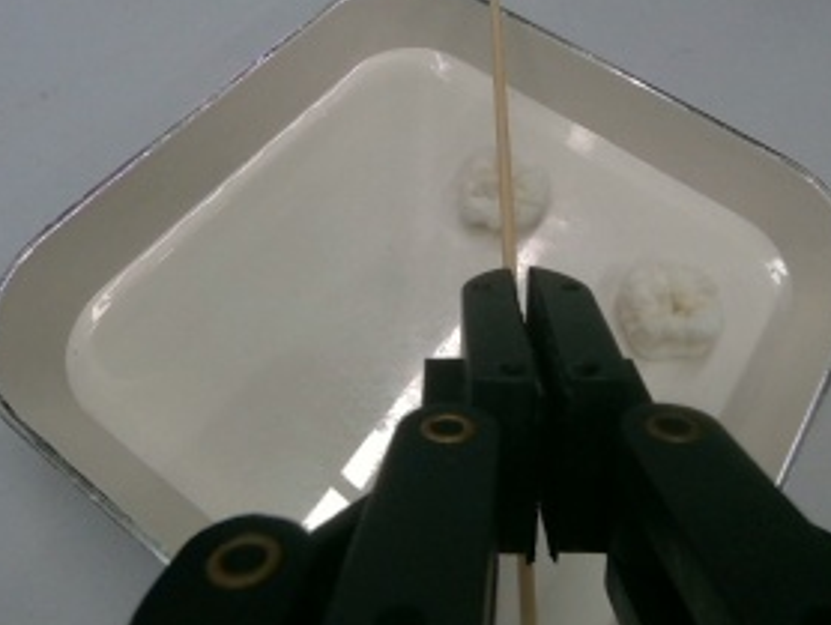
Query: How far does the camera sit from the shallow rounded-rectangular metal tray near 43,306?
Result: 13.6cm
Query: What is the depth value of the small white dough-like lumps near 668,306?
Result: 14.6cm
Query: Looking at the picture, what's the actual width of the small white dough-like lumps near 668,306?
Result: 2.3cm
